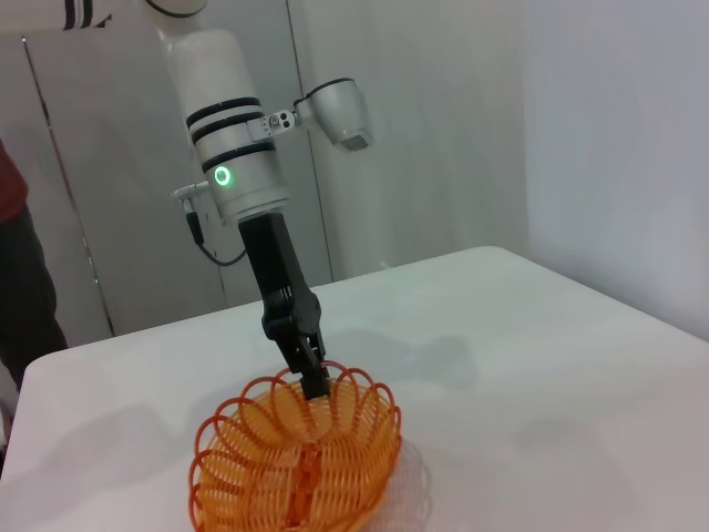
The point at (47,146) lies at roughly 1.70 metres from the camera.
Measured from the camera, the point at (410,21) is 1.22 metres away.
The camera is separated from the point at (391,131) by 1.40 metres.
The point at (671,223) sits 0.65 metres from the camera.
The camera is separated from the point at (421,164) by 1.30 metres.
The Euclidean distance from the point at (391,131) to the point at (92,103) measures 0.82 metres.
